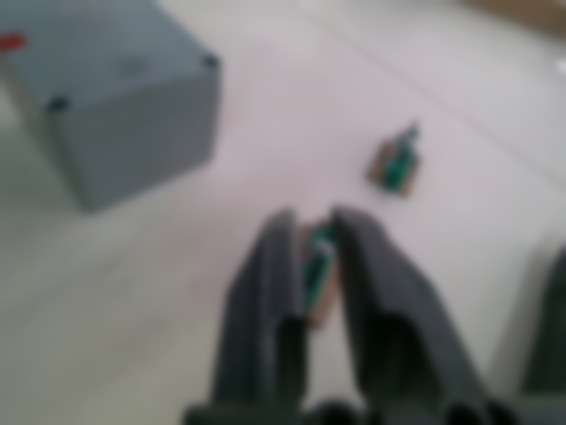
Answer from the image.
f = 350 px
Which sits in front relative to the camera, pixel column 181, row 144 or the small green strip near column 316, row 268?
small green strip near column 316, row 268
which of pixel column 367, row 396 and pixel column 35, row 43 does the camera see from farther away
pixel column 35, row 43
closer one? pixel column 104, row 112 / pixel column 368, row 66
pixel column 104, row 112
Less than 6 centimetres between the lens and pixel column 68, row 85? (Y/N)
N
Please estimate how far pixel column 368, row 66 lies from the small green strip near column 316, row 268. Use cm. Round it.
22
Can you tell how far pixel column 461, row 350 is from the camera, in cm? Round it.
6
